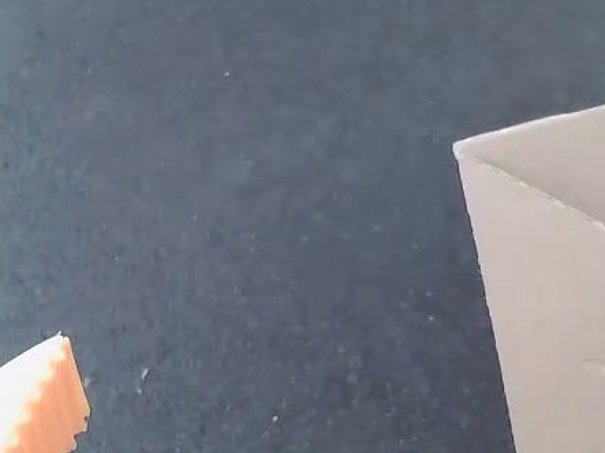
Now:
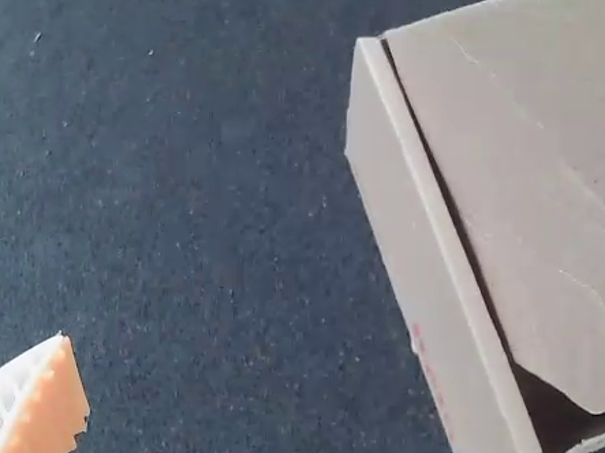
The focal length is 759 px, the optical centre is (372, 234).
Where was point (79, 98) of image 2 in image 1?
out of view
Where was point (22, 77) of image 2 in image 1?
[127, 422]
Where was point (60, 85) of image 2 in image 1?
[172, 443]
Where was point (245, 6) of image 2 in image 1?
[373, 381]
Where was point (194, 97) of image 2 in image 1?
out of view
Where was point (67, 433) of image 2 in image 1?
on the gripper
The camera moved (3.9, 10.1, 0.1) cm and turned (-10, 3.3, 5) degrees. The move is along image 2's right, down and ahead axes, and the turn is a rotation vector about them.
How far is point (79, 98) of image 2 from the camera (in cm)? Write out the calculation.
Same point in image 1: out of view, so can't triangulate
Depth ≈ 28.0 cm
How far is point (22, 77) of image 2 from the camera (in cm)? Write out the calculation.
Same point in image 1: (127, 422)
Lens distortion: too large to triangulate
Depth ≈ 28.1 cm
